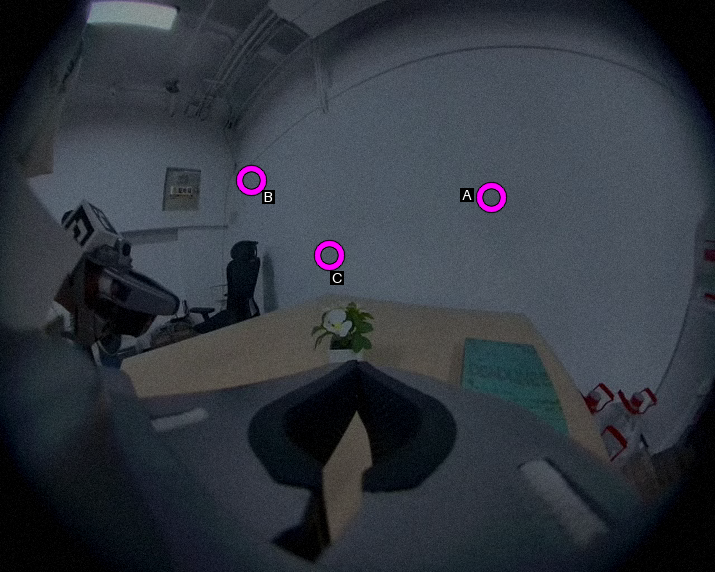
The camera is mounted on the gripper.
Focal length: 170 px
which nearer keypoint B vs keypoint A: keypoint A
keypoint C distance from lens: 103.9 centimetres
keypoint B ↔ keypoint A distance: 205.3 centimetres
